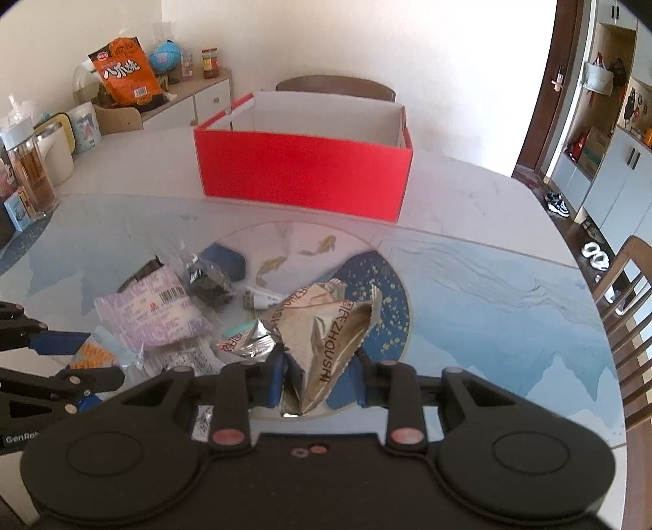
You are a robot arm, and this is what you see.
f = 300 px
[request] how far away is the spot at column 474, row 111 from the camera in this shot
No need to be exact.
[reply] about 99 centimetres
[request] how far past the spot at column 307, row 367 is the spot at column 517, row 254, depth-wise
No need to be exact.
[reply] about 25 centimetres
[request] Depth ordering question: the spot at column 399, row 157 in front of the spot at column 353, row 89 relative to the camera? Yes or no?
[reply] yes
[request] Give me the depth of the spot at column 411, row 149. No need to be exact.
[reply] about 32 centimetres
[request] How far from the spot at column 307, row 367 is the spot at column 353, row 89? No need to be exact.
[reply] about 116 centimetres
[request] Depth reading at the spot at column 425, row 362? No need to be exact.
[reply] about 26 centimetres
